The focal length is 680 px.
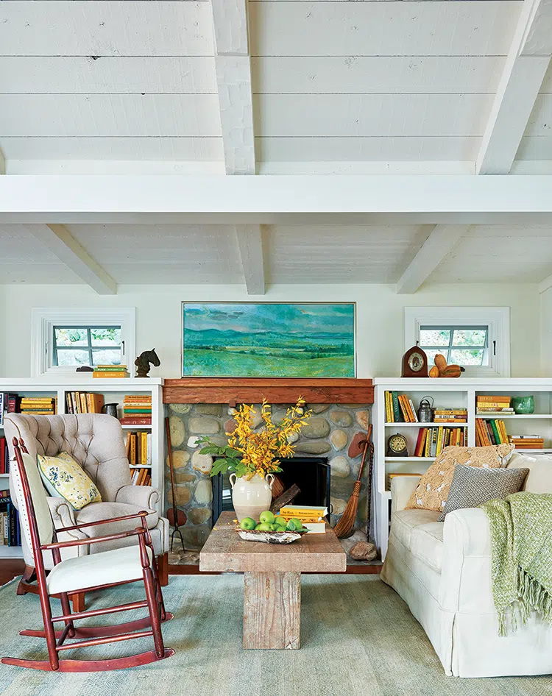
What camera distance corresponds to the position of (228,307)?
5.77m

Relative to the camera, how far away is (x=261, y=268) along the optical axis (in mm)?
4871

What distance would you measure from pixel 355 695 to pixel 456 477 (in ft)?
4.72

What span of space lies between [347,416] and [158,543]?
83.7 inches

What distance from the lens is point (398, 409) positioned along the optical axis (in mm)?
5480

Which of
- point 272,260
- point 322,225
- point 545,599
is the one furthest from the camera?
point 272,260

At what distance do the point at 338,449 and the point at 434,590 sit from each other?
8.45 ft

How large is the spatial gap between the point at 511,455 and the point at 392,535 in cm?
87

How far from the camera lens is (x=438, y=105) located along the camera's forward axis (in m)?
3.08

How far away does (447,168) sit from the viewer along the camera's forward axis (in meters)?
3.36

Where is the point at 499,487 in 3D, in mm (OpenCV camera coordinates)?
(1146, 716, 3504)

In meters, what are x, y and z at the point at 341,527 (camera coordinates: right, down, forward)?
(0.52, 1.43, 5.41)

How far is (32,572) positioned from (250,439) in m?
1.58

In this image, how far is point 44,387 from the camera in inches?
211

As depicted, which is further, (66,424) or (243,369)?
(243,369)

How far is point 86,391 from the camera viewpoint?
5.47m

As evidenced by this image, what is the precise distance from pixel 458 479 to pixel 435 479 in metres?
0.49

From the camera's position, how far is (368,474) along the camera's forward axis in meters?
5.65

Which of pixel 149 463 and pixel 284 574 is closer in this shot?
pixel 284 574

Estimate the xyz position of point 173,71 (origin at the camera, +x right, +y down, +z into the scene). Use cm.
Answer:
(-43, -117, 288)

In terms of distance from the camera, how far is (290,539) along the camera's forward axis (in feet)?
10.1

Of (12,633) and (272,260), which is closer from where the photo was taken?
(12,633)

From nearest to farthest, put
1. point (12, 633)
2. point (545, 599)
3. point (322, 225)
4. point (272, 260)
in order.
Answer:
point (545, 599) → point (12, 633) → point (322, 225) → point (272, 260)
